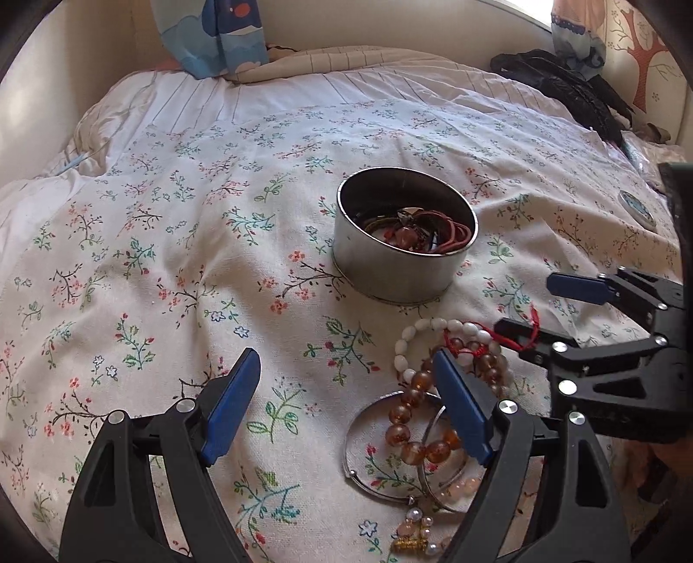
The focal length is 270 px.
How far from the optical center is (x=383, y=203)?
209 millimetres

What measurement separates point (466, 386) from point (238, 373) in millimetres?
87

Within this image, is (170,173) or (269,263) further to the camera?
(170,173)

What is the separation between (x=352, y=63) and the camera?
0.608 meters

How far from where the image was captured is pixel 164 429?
0.186 ft

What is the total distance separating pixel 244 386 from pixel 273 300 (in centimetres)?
7.1

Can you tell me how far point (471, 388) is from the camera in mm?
83

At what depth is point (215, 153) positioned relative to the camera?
0.326 meters

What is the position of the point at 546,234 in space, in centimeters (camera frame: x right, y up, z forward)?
(19.3, 4.5, 19.8)

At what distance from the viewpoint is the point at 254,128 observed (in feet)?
1.229

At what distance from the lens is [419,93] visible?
0.506 m

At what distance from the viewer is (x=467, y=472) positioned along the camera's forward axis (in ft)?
0.336

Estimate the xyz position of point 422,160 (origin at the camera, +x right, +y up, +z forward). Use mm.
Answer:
(87, 135, 266)

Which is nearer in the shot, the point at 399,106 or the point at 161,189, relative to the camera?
the point at 161,189

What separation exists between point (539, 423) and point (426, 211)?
0.544 ft

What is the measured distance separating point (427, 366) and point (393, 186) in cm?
14.1

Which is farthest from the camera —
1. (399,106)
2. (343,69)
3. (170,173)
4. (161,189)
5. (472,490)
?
(343,69)
